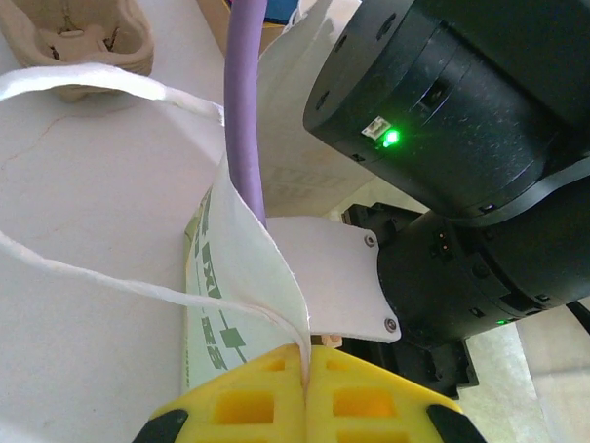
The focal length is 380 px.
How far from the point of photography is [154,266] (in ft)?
1.077

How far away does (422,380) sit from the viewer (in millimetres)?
165

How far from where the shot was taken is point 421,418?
6.0 cm

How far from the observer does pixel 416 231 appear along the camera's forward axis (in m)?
0.163

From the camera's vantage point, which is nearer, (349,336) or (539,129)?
(539,129)

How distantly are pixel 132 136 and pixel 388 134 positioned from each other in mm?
331

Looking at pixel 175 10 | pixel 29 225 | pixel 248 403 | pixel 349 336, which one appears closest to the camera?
pixel 248 403

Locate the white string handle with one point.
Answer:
(96, 83)

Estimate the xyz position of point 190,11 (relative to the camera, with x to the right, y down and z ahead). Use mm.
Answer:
(-125, -251, 459)

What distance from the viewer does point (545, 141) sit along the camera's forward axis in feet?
0.306

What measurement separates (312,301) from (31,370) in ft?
0.777

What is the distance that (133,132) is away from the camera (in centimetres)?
36.8

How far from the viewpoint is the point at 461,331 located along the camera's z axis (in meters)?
0.157

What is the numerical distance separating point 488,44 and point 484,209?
0.150 ft

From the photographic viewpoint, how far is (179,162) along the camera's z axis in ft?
1.234

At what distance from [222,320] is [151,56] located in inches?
11.38

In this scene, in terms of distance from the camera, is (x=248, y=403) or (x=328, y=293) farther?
(x=328, y=293)

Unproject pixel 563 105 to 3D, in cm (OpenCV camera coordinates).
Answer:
(6.1, -2.6, 8.5)
